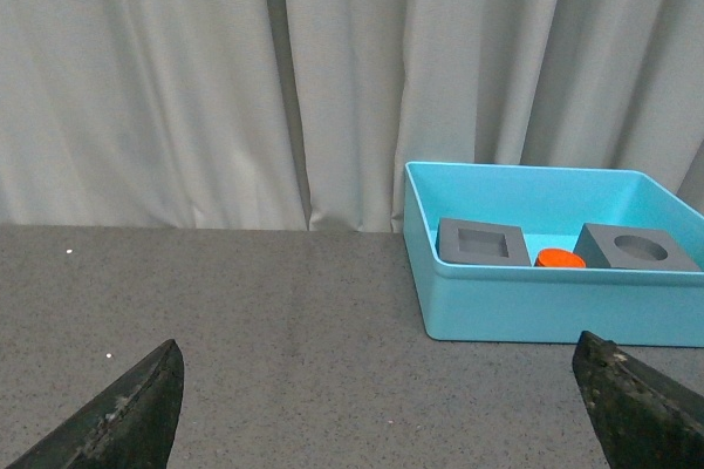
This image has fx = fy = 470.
The approach-axis offset between the TCP and the box near x=497, y=304 is 0.290 metres.
In this image, the box near x=497, y=304 sits on the gripper's right.
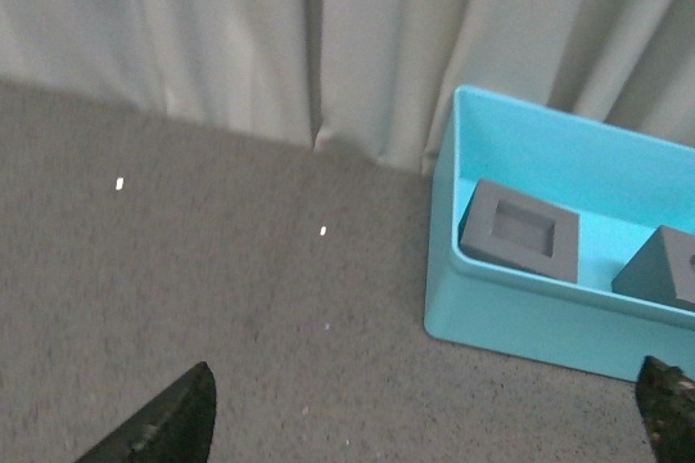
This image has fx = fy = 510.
The approach-axis offset between the TCP and the box near x=505, y=317 is 0.232 metres.
In this image, the box near x=505, y=317 sits on the gripper's right.
